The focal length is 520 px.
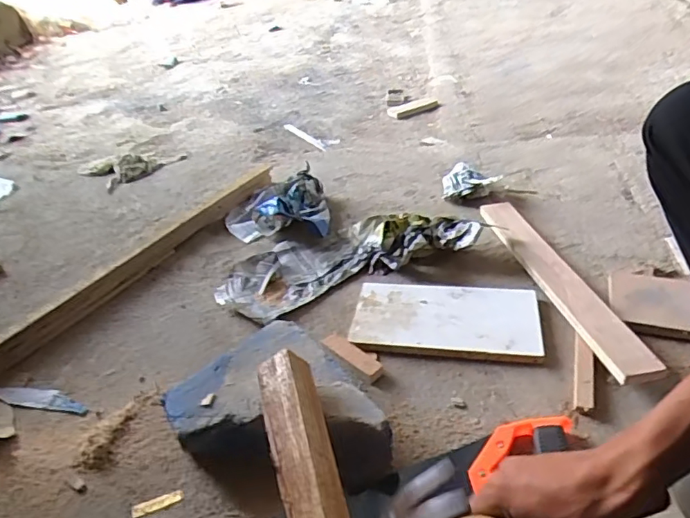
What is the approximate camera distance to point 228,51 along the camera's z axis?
7.271 feet

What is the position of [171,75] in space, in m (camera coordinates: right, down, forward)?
(-0.672, -0.708, 2.028)

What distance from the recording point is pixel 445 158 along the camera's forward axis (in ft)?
4.00

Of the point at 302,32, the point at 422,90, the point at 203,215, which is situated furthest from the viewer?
the point at 302,32

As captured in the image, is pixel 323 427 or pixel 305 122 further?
pixel 305 122

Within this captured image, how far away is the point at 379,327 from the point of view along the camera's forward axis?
2.540ft

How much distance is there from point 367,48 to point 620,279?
5.388 ft

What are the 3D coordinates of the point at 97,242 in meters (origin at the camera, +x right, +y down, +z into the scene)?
(-0.511, -0.035, 1.082)

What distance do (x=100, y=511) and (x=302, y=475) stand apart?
292 millimetres

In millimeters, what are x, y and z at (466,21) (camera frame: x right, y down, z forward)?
(556, -1091, 2405)

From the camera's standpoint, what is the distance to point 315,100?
1.71 meters

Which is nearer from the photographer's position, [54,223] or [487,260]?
[487,260]

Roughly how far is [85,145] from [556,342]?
4.629 ft

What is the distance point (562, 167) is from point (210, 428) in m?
0.91

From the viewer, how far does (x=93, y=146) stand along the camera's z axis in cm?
152.3

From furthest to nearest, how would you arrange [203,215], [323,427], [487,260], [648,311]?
1. [203,215]
2. [487,260]
3. [648,311]
4. [323,427]

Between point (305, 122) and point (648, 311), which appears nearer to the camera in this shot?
point (648, 311)

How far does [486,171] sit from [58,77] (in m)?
1.78

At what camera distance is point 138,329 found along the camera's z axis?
33.49 inches

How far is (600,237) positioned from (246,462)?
27.28 inches

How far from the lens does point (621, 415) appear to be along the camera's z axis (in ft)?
2.08

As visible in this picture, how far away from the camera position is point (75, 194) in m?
1.24

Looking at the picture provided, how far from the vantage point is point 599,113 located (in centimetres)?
145.0
